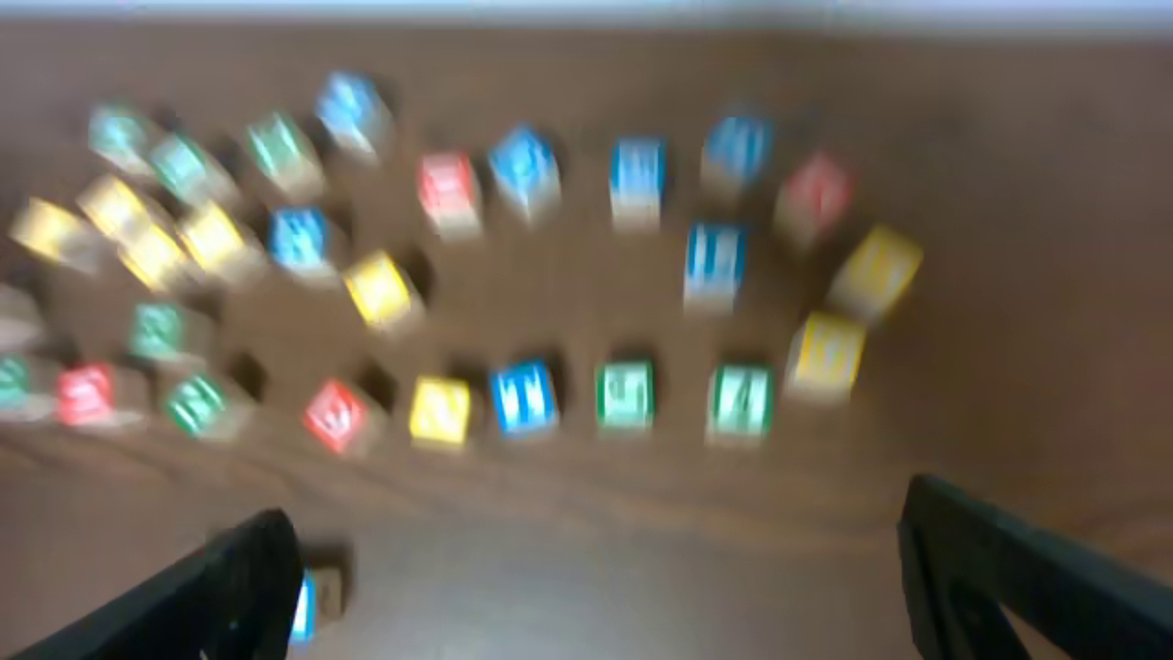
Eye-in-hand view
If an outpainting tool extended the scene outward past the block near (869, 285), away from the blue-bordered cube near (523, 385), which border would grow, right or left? right
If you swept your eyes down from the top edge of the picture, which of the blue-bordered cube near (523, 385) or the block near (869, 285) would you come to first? the block
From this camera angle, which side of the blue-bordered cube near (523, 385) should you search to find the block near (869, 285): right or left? right
